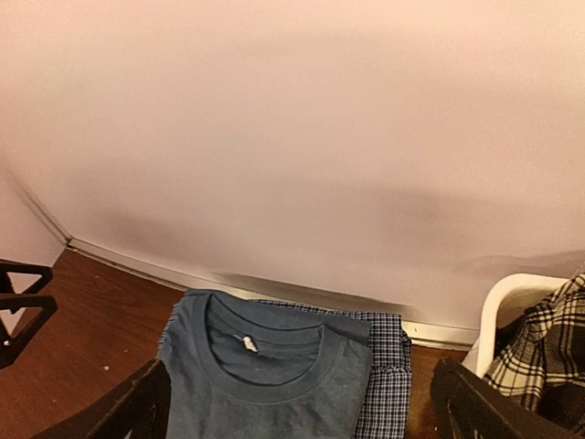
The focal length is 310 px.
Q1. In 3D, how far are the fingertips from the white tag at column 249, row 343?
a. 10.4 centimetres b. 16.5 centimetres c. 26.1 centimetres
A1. c

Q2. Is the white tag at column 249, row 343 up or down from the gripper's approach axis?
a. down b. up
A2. a

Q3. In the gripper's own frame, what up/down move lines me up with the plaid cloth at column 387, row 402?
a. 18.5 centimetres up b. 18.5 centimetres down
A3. b

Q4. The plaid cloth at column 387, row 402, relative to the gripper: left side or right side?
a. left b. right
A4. b

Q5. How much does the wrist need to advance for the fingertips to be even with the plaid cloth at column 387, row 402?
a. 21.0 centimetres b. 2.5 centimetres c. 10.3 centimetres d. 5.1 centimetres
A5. c

